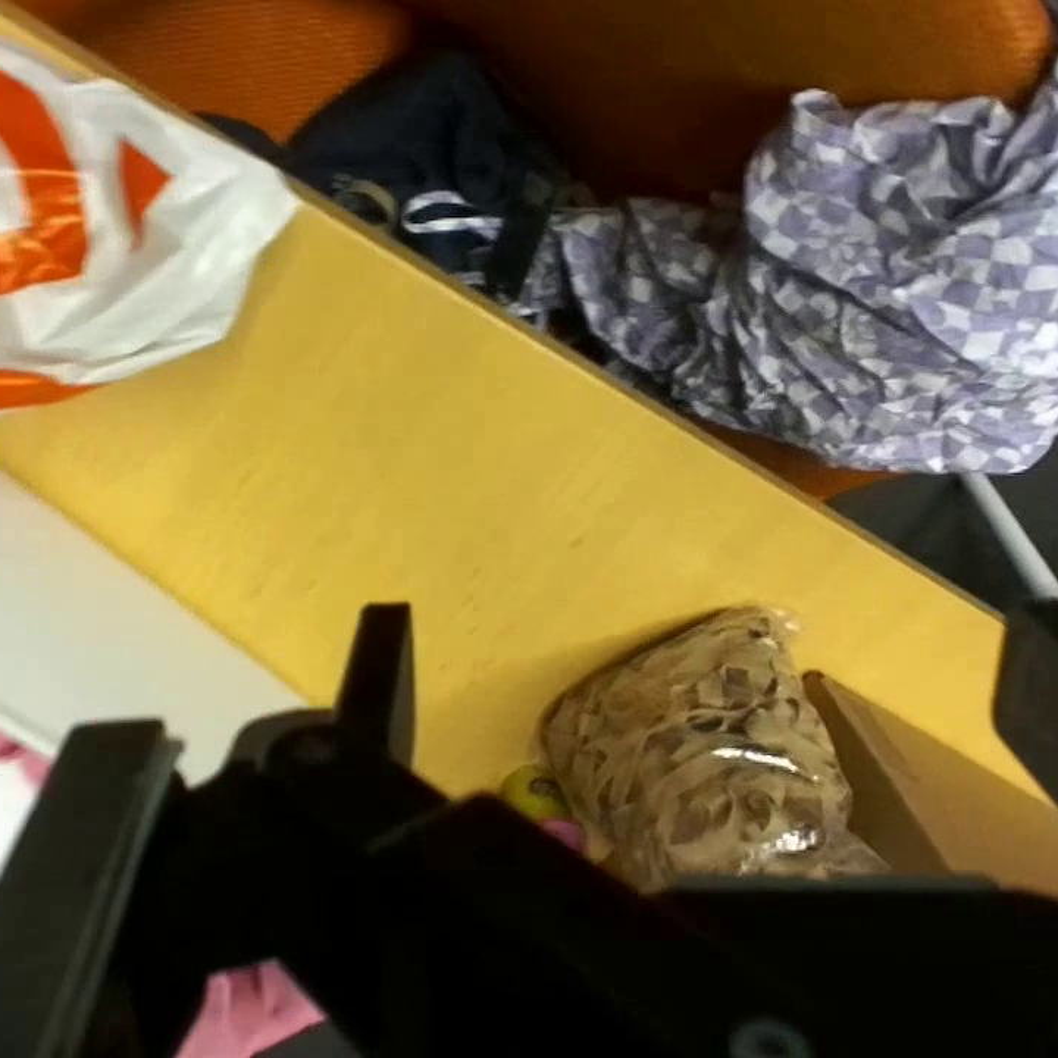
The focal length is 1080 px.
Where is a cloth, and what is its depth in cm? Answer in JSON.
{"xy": [882, 318], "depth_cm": 54.6}
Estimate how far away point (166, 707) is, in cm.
48.9
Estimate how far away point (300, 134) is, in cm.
77.4
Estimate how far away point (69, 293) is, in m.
0.417
